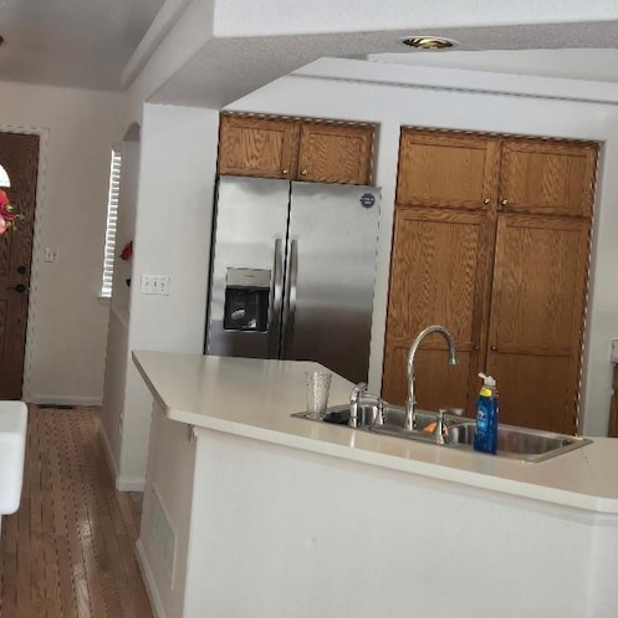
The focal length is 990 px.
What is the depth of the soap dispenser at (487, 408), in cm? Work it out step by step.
Edge pixels: (487, 374), (484, 453)
Real span ≈ 23.3 cm
Span in pixels = √((487 - 484)² + (453 - 374)²) = 79 px
Distance from the camera = focal length · real span / span in pixels = 990 · 23.3 / 79 = 292.0 cm
